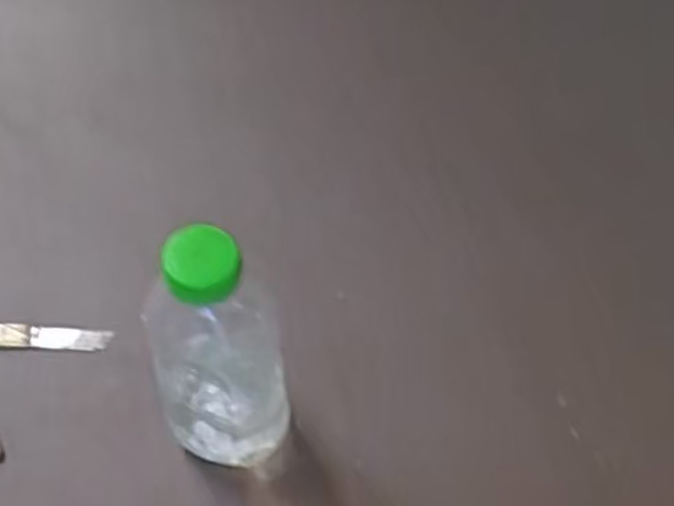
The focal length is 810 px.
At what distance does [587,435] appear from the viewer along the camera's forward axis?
60.9 centimetres

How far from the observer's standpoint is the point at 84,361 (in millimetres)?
602

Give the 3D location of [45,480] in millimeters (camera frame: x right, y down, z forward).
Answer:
(-204, 159, 564)

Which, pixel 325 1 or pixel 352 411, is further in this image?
pixel 325 1

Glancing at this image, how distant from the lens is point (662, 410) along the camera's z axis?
0.610 meters

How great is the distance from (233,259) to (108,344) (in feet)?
0.789

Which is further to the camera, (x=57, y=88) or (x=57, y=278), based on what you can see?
(x=57, y=88)

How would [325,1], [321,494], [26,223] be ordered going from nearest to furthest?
[321,494] → [26,223] → [325,1]

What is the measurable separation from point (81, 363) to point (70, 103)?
0.261 m

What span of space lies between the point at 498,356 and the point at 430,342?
0.175 feet

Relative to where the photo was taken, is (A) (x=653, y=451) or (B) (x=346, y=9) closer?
(A) (x=653, y=451)

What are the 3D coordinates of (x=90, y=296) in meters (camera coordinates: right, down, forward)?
(-0.193, 0.034, 0.628)

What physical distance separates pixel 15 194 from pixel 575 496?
52.5 cm

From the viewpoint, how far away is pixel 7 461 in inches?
22.20

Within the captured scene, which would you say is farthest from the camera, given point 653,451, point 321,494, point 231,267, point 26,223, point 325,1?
point 325,1

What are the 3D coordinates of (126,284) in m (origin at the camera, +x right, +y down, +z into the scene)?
(-0.164, 0.024, 0.626)

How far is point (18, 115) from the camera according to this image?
0.730 meters

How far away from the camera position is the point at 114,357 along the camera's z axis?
602 mm

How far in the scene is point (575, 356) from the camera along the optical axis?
61.0 centimetres

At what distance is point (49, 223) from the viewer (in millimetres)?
681

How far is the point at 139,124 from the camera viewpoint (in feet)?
2.320

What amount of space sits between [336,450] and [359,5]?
587mm

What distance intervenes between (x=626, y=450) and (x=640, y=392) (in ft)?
0.154
